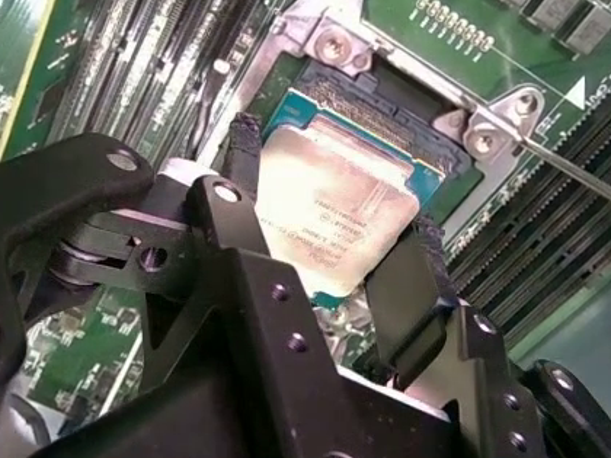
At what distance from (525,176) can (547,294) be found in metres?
0.04

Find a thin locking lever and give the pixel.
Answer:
(610,183)

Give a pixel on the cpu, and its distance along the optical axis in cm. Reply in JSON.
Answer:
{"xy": [330, 231], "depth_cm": 15.0}

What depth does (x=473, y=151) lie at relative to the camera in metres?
0.15

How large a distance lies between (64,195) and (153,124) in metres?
0.07

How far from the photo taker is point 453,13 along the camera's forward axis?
14.0cm

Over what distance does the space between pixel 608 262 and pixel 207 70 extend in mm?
130

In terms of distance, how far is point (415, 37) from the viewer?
14.4 cm

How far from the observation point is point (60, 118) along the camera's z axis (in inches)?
5.96

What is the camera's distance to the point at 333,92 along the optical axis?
0.484 feet

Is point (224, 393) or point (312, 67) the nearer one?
point (224, 393)

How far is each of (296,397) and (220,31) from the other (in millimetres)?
102

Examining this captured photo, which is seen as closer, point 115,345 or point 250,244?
point 250,244

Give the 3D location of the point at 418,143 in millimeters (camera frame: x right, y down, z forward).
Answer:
(30, -23, 154)

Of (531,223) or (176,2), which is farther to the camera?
(531,223)

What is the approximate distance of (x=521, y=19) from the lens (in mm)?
141

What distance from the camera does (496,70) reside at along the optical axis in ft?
0.48

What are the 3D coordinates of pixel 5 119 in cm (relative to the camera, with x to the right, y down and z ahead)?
(-8.3, -3.0, 15.6)

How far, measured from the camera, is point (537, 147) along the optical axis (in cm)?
14.5
